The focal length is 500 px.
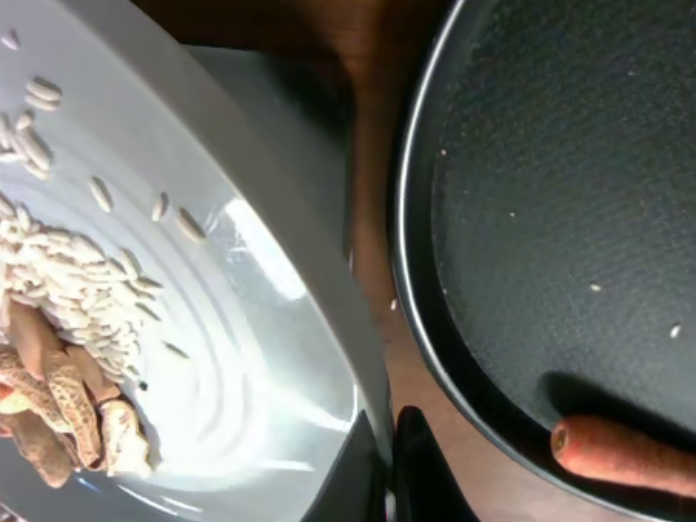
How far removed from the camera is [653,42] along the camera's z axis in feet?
0.530

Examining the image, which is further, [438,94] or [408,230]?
[408,230]

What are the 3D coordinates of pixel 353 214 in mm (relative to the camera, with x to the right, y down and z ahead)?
(3, -21, 233)

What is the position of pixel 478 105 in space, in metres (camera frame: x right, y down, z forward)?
(0.051, -0.060, 0.189)

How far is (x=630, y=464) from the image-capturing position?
23.4cm

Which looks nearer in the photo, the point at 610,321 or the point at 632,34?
the point at 632,34

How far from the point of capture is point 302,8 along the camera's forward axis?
19.3 centimetres

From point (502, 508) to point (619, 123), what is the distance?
25.7 cm

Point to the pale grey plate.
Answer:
(234, 341)

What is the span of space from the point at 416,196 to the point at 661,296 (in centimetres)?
11.9

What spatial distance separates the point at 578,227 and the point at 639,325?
61mm

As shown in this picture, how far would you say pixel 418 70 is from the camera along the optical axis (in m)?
0.177

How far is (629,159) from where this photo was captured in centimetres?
18.4

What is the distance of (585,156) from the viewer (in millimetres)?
188

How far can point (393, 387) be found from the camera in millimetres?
286

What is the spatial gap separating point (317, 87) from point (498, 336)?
0.144 m

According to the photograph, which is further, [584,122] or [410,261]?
[410,261]

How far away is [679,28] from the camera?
15.7cm
